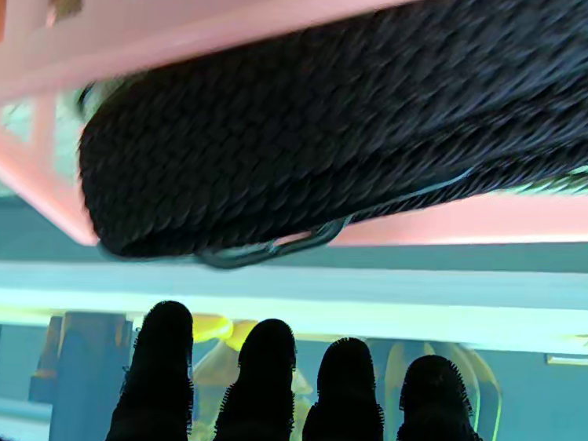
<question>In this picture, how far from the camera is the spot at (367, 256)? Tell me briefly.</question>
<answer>Seen from the camera, the spot at (367, 256) lies at a depth of 0.422 meters.</answer>
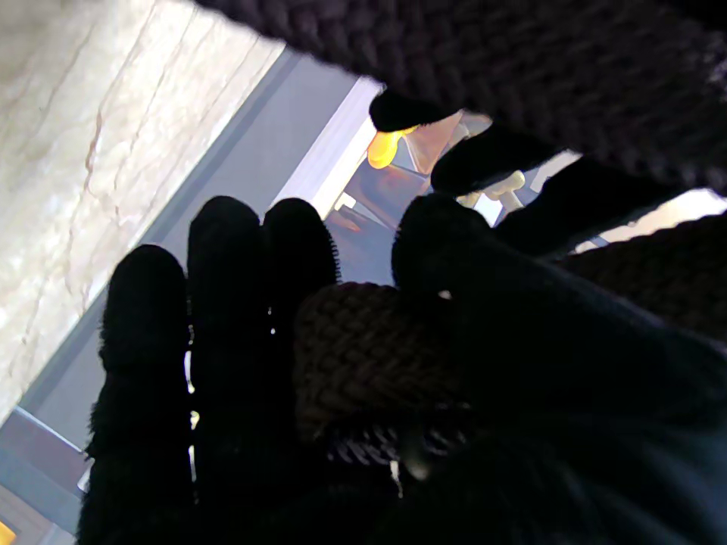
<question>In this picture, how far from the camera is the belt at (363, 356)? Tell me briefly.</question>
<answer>Seen from the camera, the belt at (363, 356) lies at a depth of 0.077 meters.</answer>
